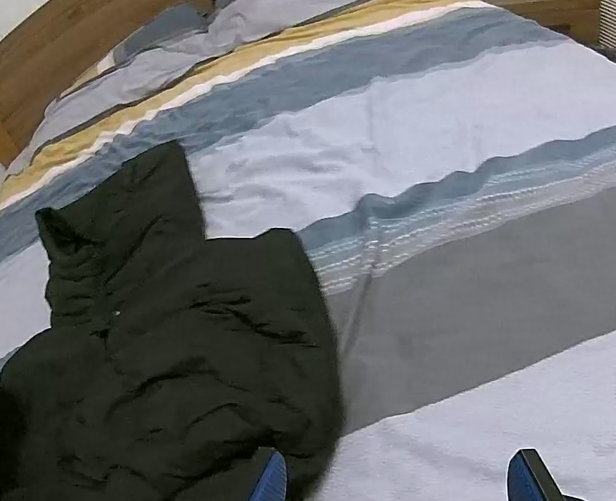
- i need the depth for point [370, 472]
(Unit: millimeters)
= 285
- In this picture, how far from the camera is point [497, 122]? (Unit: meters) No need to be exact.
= 0.53
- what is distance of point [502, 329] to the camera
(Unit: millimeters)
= 325
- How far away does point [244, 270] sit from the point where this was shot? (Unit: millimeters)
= 390
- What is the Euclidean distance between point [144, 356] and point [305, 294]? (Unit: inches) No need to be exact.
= 6
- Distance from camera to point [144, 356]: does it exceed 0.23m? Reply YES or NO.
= YES
